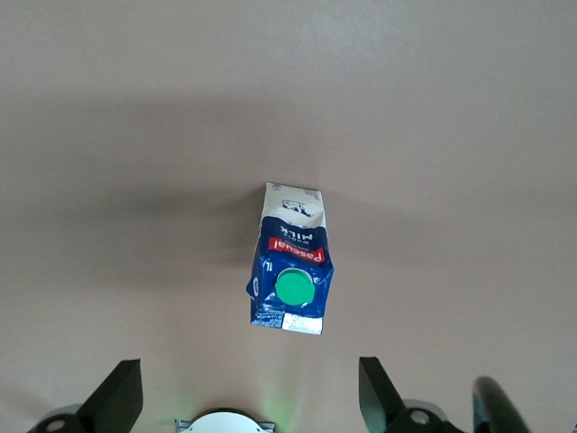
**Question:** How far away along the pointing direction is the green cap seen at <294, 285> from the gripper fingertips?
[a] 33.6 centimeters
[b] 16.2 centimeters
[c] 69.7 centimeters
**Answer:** b

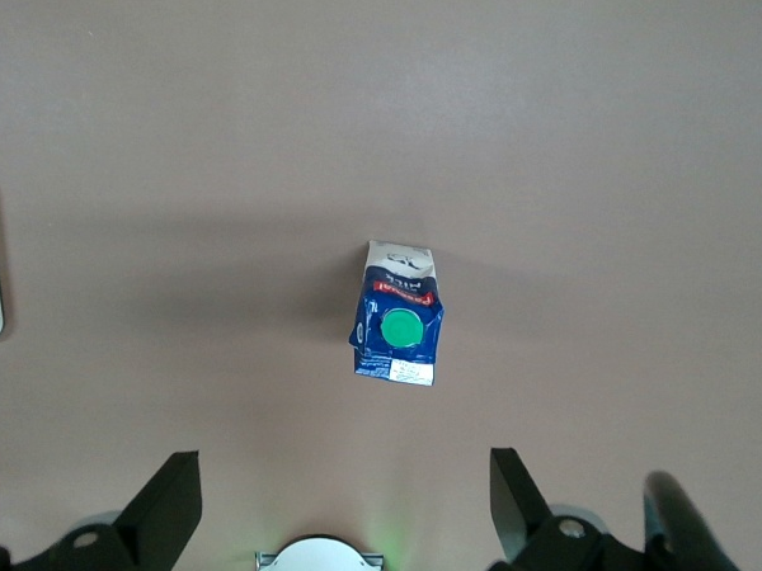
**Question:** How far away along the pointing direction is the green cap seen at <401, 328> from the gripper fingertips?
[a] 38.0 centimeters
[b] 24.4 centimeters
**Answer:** b

